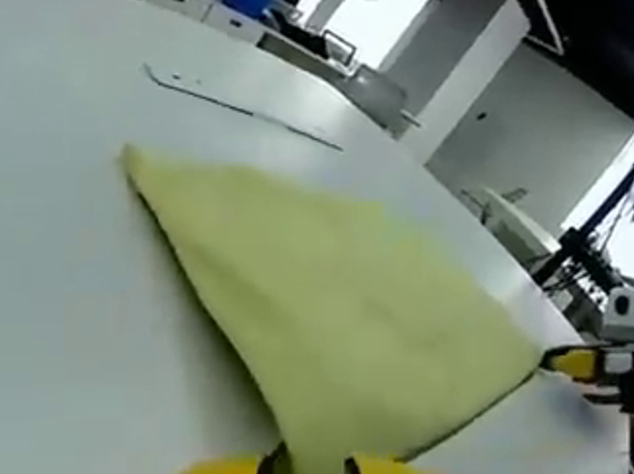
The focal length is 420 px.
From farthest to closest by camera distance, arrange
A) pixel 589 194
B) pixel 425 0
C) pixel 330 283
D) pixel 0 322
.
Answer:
pixel 425 0 → pixel 589 194 → pixel 330 283 → pixel 0 322

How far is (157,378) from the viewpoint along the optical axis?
0.128m

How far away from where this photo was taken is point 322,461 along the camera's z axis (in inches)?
5.42

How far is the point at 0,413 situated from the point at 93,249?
0.280 feet

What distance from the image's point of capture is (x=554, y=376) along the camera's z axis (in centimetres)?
39.4

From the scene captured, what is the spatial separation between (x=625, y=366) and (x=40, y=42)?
648 millimetres

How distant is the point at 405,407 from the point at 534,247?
2.067m

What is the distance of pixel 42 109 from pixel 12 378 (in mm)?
190

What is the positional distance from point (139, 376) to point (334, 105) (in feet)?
2.833

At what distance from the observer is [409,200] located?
0.573m

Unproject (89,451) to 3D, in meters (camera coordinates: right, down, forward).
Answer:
(-0.064, 0.059, 0.093)

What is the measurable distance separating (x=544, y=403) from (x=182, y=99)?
1.435 feet

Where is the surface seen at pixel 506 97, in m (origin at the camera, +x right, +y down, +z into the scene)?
(2.464, -1.869, 4.852)

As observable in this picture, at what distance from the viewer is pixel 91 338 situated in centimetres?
12.4

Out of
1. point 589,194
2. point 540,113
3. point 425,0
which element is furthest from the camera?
point 425,0

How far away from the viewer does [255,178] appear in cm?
29.8

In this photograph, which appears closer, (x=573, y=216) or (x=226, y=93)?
(x=226, y=93)

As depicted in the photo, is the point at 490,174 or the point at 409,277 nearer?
the point at 409,277

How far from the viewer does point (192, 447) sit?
0.115m

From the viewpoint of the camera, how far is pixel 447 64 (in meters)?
4.111

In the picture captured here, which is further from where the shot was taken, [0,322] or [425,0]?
[425,0]

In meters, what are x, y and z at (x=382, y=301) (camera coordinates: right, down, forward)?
(0.042, 0.041, 0.266)

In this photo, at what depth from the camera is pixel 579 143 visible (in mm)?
4243
